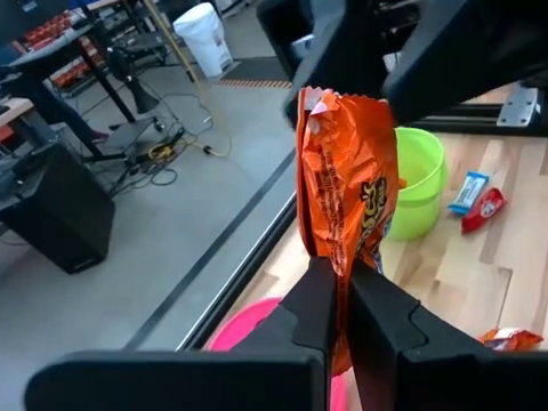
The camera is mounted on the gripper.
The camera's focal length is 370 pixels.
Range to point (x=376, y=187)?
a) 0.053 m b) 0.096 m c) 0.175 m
b)
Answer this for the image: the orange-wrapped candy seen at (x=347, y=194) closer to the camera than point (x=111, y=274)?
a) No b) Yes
b)
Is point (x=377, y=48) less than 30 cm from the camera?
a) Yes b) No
a)
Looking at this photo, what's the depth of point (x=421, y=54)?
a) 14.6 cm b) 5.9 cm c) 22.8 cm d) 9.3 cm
d)
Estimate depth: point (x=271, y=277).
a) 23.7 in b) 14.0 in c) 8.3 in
a)
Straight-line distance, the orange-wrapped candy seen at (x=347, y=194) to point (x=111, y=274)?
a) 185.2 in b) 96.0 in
b)
